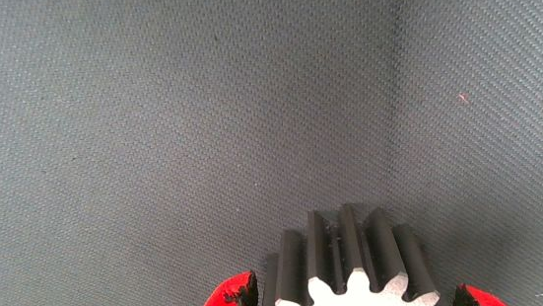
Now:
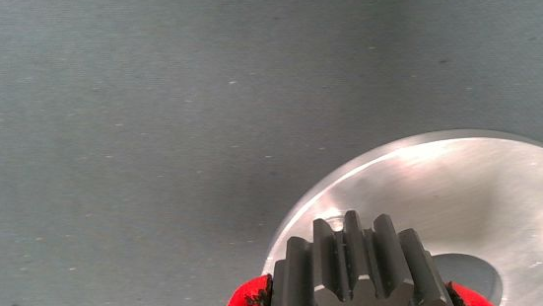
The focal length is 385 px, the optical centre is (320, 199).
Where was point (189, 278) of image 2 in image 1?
out of view
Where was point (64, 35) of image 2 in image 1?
out of view
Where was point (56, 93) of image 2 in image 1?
out of view
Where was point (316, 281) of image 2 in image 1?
on the gripper
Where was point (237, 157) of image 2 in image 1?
out of view
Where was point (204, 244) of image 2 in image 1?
out of view
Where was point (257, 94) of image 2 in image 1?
out of view
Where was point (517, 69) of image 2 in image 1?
out of view
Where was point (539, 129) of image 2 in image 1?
out of view
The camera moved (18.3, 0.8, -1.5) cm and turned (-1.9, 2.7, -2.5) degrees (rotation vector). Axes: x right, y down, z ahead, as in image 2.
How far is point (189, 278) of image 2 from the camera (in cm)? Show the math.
Match in image 1: out of view, so can't triangulate
Estimated depth ≈ 14.2 cm
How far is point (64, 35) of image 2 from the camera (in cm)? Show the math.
Match in image 1: out of view, so can't triangulate
Estimated depth ≈ 10.0 cm
